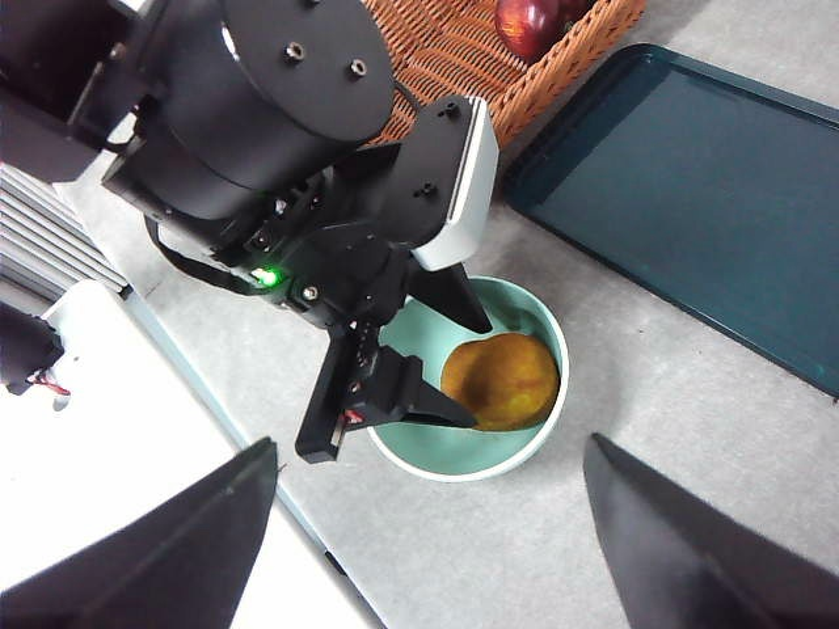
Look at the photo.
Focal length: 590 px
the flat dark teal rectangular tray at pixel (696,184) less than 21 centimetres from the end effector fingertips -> No
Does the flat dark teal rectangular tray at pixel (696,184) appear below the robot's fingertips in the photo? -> No
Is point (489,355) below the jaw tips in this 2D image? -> No
